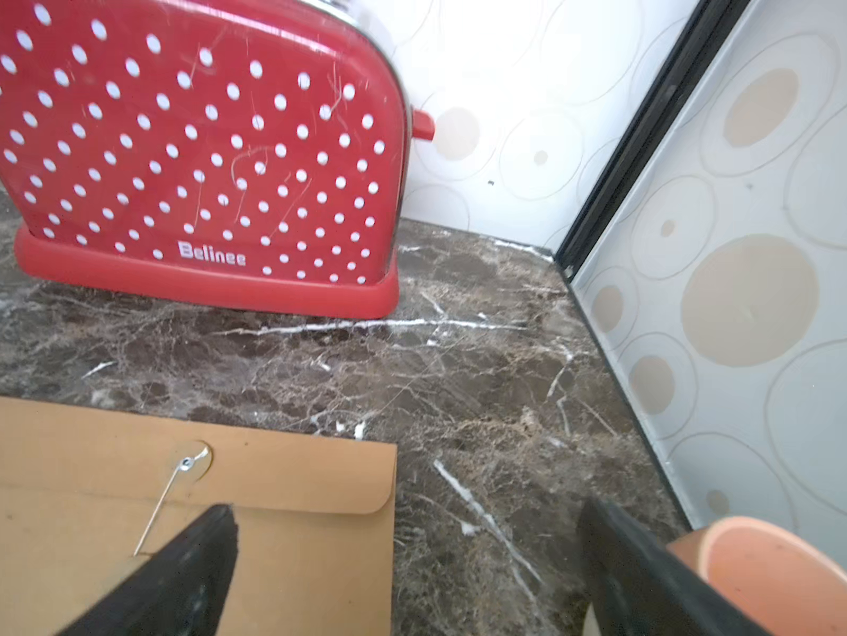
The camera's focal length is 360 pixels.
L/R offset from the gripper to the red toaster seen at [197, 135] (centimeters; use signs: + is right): -12.2
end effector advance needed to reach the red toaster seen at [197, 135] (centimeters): 15.9
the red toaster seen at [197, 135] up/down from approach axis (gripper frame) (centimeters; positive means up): 8.3
